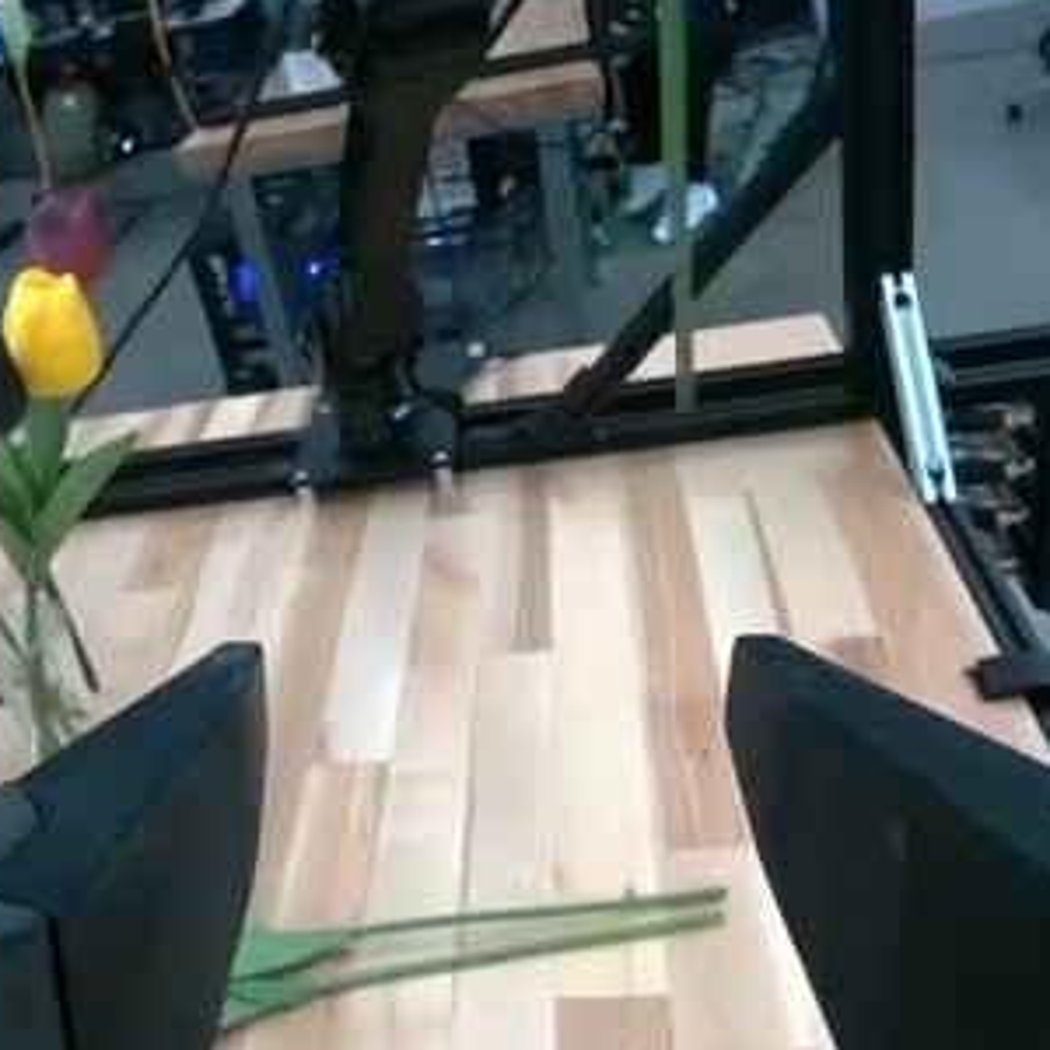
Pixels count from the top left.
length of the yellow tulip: 46mm
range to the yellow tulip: 397mm
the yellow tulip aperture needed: 30mm
